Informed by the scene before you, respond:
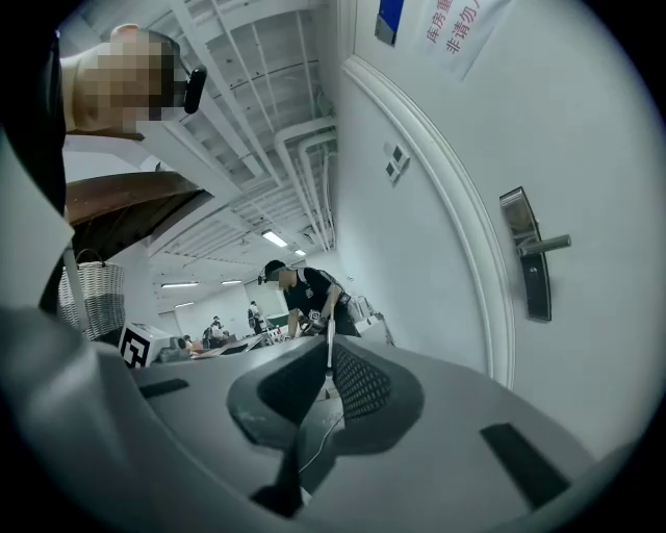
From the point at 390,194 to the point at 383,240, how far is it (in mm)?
458

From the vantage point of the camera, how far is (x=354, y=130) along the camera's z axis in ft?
2.865

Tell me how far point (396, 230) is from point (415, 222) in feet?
0.768

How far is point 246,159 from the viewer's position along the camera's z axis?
1194 mm

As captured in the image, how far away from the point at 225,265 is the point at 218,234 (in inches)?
35.38

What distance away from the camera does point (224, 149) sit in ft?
3.777

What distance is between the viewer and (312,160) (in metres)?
1.758

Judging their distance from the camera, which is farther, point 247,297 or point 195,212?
point 247,297

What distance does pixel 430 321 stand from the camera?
0.894 m

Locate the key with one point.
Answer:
(330, 344)

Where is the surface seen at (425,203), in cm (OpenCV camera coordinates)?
(38.5, -25.0, 58.9)

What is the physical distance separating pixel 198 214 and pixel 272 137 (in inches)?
48.12

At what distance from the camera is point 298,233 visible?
10.410ft

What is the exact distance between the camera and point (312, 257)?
3893 millimetres

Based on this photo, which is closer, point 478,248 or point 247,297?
point 478,248

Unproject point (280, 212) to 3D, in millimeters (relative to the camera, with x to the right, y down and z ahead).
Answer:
(-921, -857, 2564)

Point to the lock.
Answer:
(529,265)

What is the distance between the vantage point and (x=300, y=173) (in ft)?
5.321

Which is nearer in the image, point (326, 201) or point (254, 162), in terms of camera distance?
point (254, 162)
